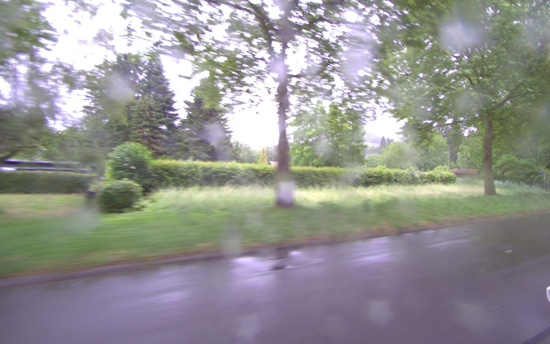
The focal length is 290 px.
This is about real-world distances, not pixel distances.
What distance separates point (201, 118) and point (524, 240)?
123 feet

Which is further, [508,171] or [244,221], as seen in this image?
[508,171]

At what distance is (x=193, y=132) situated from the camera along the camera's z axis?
1573 inches

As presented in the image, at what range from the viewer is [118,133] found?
40479mm

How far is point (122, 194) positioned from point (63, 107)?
467 cm

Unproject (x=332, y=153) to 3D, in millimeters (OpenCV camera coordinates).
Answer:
(7121, -2226, 35581)

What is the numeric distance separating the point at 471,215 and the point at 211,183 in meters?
17.9

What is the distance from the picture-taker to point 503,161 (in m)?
48.6

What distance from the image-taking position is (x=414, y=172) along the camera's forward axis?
37967 millimetres

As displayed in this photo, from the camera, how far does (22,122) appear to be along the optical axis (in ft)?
43.1

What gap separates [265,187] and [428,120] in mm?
11995

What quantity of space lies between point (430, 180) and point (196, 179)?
34.1m

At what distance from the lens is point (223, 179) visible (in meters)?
23.6

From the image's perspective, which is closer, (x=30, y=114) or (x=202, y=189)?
(x=30, y=114)

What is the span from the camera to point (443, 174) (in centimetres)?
4462

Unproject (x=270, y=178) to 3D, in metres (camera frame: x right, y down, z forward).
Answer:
(-0.43, 0.53, 25.78)

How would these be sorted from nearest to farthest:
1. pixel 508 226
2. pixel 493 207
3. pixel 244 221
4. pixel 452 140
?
pixel 244 221, pixel 508 226, pixel 493 207, pixel 452 140

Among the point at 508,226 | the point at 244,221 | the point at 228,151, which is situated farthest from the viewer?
the point at 228,151

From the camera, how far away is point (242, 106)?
13865 mm

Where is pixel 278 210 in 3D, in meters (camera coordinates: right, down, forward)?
(0.11, 1.09, 8.50)

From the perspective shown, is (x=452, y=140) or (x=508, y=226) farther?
(x=452, y=140)

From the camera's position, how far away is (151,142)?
37.5 meters

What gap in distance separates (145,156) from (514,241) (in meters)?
21.1
